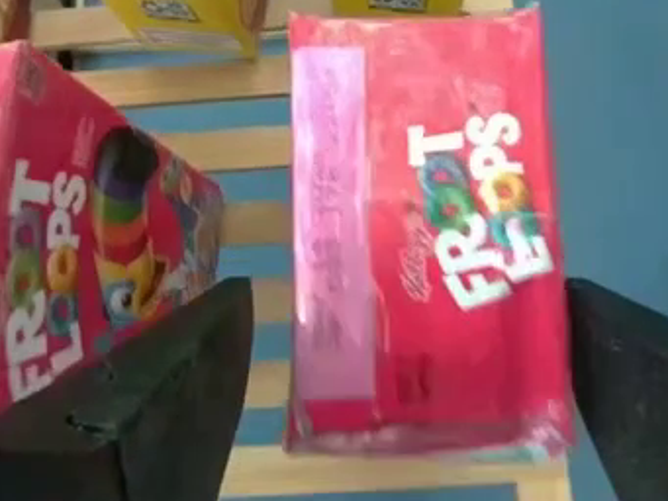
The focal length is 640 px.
Question: How long is the upright red box located at (x=433, y=249) please?
Answer: ~66 millimeters

Question: If I'm looking through this camera, how far away is the upright red box located at (x=433, y=249)?
Answer: ~94 millimeters

Question: Width across the upright red box located at (x=433, y=249), please.
Answer: ~39 millimeters

